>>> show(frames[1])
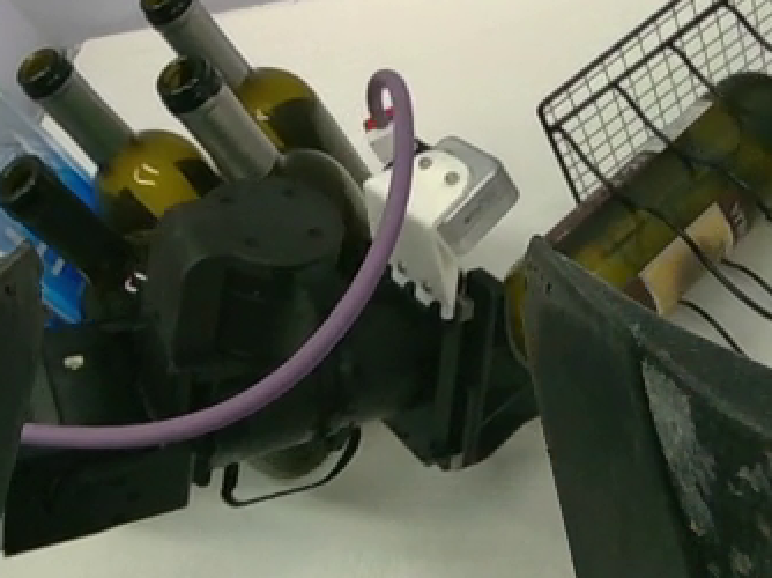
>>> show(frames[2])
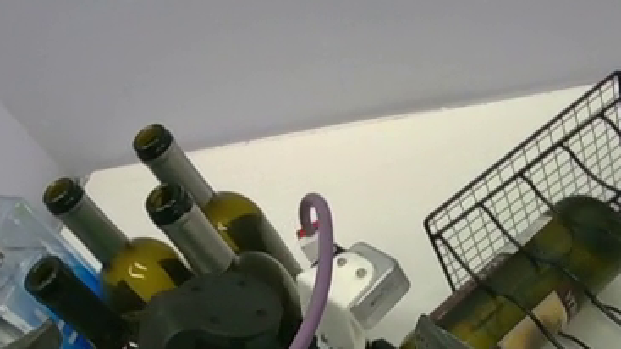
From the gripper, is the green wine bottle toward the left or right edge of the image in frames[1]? right
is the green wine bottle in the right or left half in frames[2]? right
